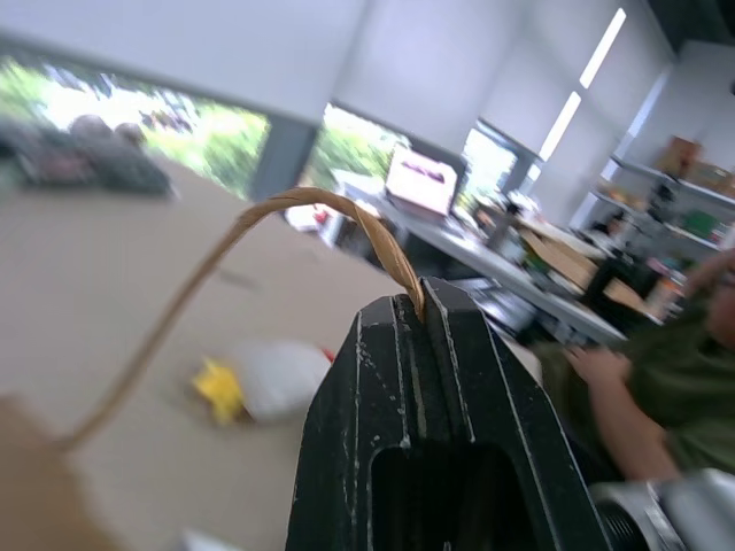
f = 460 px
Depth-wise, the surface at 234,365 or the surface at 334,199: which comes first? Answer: surface at 334,199
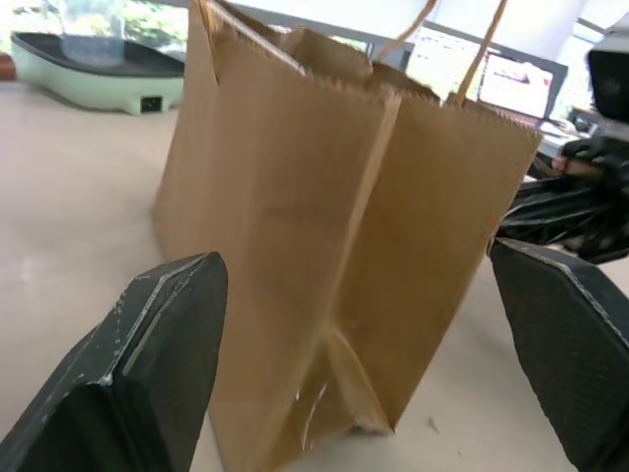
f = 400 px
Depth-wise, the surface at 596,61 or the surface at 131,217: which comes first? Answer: surface at 596,61
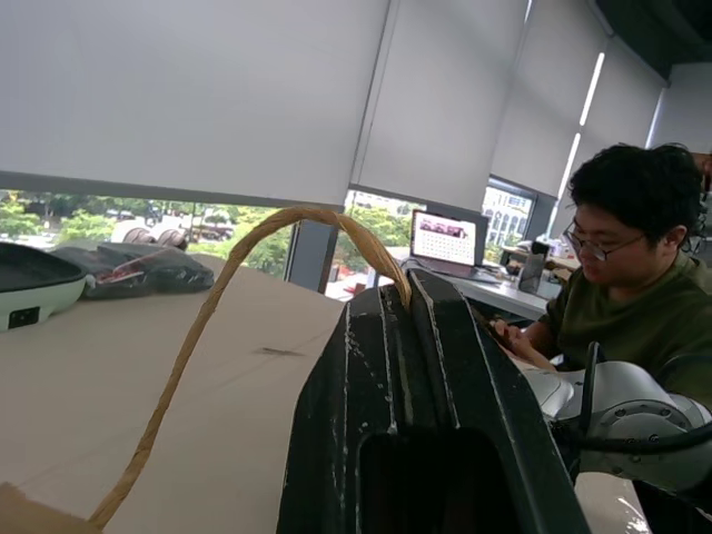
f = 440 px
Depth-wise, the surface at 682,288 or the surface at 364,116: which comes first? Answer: surface at 682,288
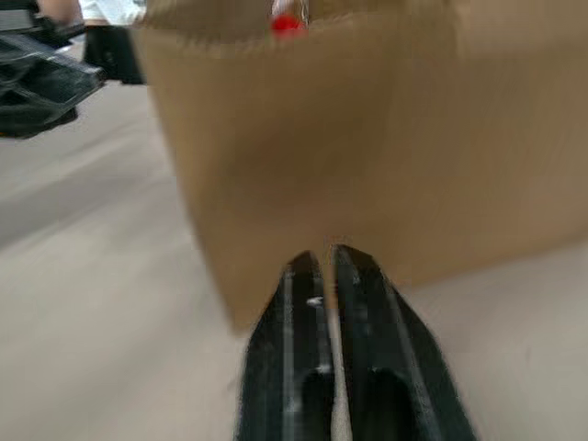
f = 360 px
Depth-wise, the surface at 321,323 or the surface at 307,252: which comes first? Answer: surface at 321,323
